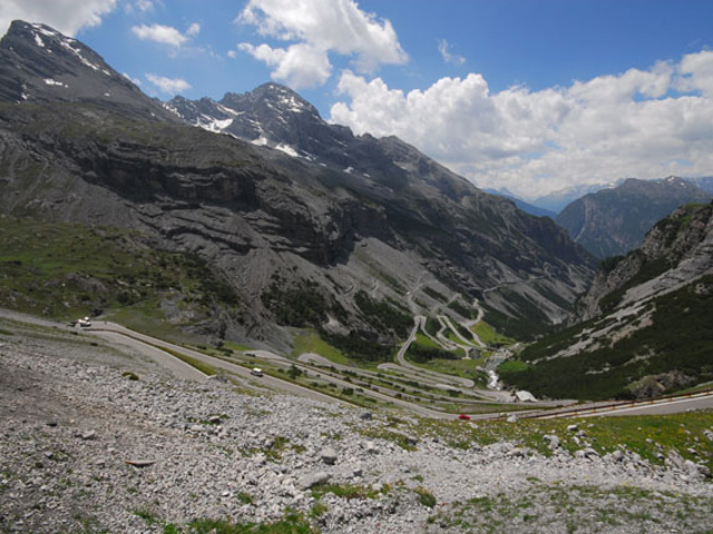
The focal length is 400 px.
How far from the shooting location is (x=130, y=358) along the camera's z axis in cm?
5028

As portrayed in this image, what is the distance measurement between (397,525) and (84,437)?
15.5 metres

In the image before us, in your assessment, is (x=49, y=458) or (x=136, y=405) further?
(x=136, y=405)

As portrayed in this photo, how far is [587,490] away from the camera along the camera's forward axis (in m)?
24.1

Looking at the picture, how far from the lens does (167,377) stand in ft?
128

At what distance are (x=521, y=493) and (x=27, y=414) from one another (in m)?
26.9

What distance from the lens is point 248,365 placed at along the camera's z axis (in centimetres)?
7212

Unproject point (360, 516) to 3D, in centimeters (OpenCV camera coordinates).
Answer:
(19, 1191, 1902)

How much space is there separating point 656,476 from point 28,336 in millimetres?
61919

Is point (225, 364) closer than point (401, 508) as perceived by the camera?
No

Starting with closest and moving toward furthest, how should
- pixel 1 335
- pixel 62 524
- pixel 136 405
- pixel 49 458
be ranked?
1. pixel 62 524
2. pixel 49 458
3. pixel 136 405
4. pixel 1 335

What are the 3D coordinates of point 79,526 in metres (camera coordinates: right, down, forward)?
(-9.74, 9.16, 14.05)

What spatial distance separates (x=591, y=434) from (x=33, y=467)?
121 feet

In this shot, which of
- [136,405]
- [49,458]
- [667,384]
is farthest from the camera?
[667,384]

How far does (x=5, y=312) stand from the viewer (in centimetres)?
6956

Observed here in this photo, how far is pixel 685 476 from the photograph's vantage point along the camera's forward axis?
27.4m

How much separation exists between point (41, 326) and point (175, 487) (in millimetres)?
56955

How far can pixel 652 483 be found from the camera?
26.1 metres

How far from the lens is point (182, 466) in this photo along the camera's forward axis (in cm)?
1952

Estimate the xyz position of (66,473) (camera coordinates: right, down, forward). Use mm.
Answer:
(-11878, 8458, 16344)

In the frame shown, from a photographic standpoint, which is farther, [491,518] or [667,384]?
[667,384]

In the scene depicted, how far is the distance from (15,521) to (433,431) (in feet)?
94.2

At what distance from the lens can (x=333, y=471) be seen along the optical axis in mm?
22969
